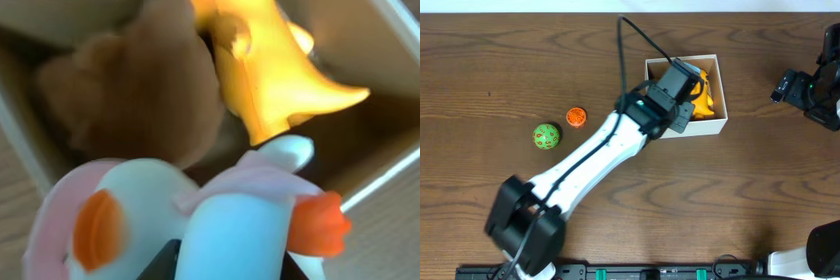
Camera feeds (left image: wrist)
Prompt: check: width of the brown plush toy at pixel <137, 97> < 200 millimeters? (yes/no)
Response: Yes

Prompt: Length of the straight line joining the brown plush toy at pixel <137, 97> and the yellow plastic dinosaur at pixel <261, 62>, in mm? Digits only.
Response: 72

